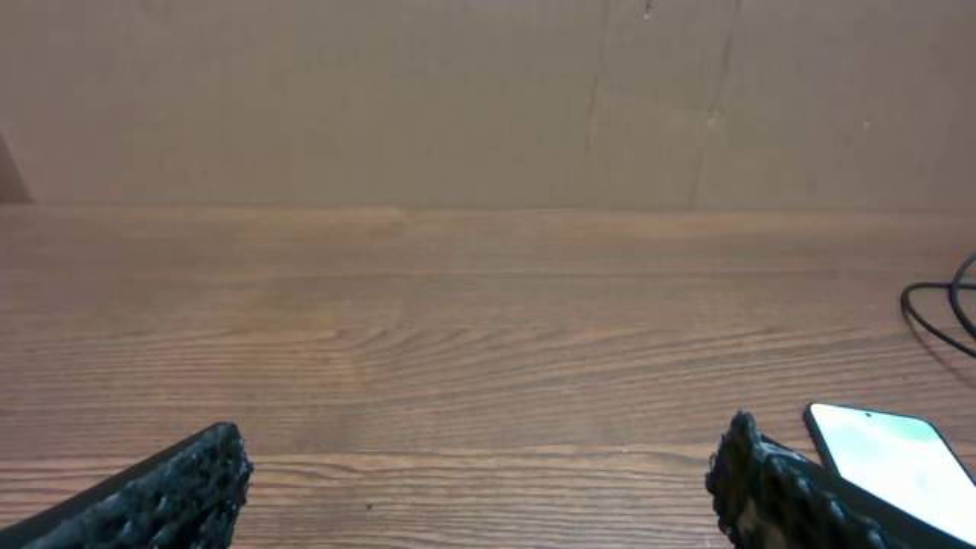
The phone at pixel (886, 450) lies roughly 13.0 inches from the fingertips.
